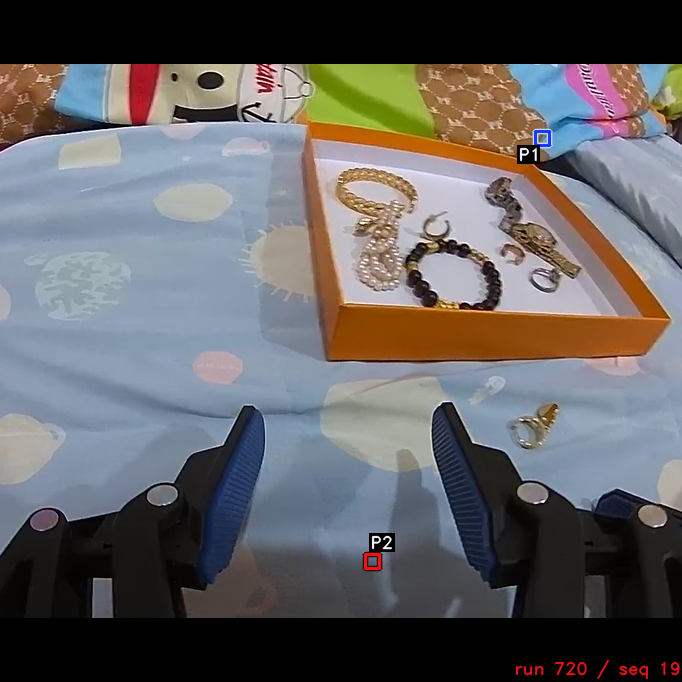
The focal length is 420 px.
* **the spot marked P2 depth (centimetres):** 12.6
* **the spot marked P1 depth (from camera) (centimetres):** 41.2
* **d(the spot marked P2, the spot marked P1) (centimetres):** 47.6
